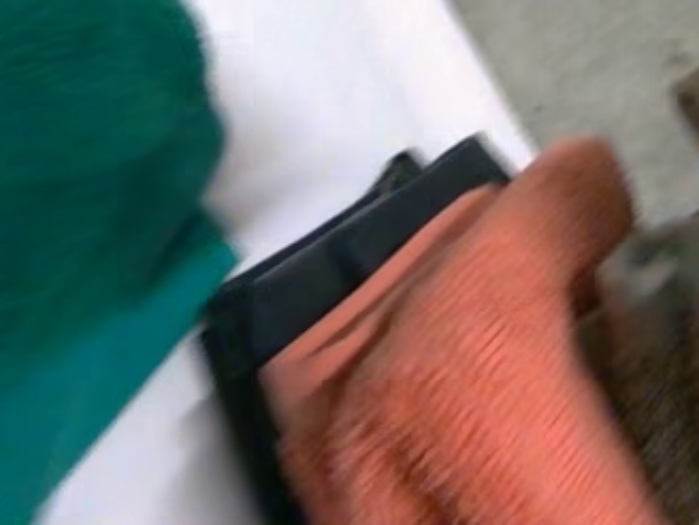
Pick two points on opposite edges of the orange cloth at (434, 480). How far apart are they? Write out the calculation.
Physical size ≈ 6.2 cm
Opposite edges: (306, 509), (618, 439)
Size in the image = sqrt((618 - 306)^2 + (509 - 439)^2) = 320 px
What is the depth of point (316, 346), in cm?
18.4
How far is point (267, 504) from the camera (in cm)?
21.1
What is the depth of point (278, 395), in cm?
17.4
